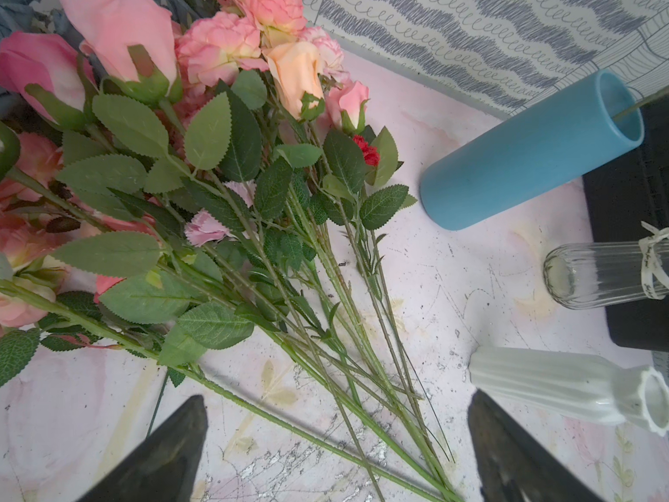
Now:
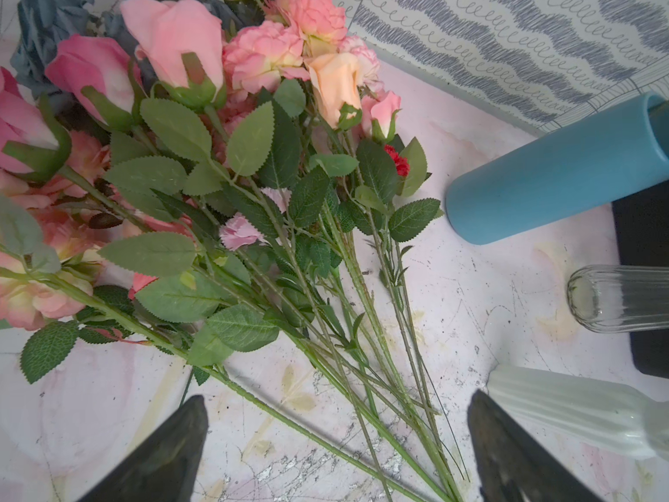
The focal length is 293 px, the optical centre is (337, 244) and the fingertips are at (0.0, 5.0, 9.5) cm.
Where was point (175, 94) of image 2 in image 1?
[127, 89]
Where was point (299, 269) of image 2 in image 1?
[269, 262]
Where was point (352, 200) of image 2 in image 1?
[321, 191]
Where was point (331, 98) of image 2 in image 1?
[291, 88]
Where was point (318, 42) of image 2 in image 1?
[277, 33]
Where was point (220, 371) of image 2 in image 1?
[194, 370]
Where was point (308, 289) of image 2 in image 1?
[279, 282]
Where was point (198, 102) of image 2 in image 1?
[151, 96]
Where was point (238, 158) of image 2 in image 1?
[197, 151]
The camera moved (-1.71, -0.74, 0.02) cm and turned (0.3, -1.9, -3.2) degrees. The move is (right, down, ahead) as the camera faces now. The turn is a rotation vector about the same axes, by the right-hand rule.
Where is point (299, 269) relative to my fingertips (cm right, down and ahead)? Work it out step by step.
In image 1: (269, 262)
Lens distortion: small
Corrected for the turn = (269, 262) rotated by (-0.3, 1.9, 3.2) degrees = (278, 260)
Disparity in x = 278 - 299 = -21 px
Pixels from centre = 278 - 337 = -59 px
Depth = (focal length · move right - pixels from centre · move ahead) / disparity = (293 · (-1.71) - (-59) · 0.02) / (-21) = (-501.03 - (-1.18)) / (-21) = -499.85 / (-21) = 23.8 cm
Right of the camera ≈ -3.1 cm
Down from the camera ≈ 1.8 cm
Offset = (right, down, depth) - fingertips = (-3.1, 1.8, 23.8) - (0.0, 5.0, 9.5) = (-3.1, -3.2, 14.3) cm
Would closing now pinch that exact spot? no
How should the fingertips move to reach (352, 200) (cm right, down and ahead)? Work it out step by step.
In image 1: (321, 191)
Lens distortion: small
Corrected for the turn = (321, 191) rotated by (-0.3, 1.9, 3.2) degrees = (334, 192)
Disparity in x = 334 - 352 = -18 px
Pixels from centre = 334 - 337 = -3 px
Depth = (focal length · move right - pixels from centre · move ahead) / disparity = (293 · (-1.71) - (-3) · 0.02) / (-18) = (-501.03 - (-0.06)) / (-18) = -500.97 / (-18) = 27.8 cm
Right of the camera ≈ 1.4 cm
Down from the camera ≈ -3.9 cm
Offset = (right, down, depth) - fingertips = (1.4, -3.9, 27.8) - (0.0, 5.0, 9.5) = (1.4, -8.9, 18.3) cm
Would closing now pinch that exact spot? no
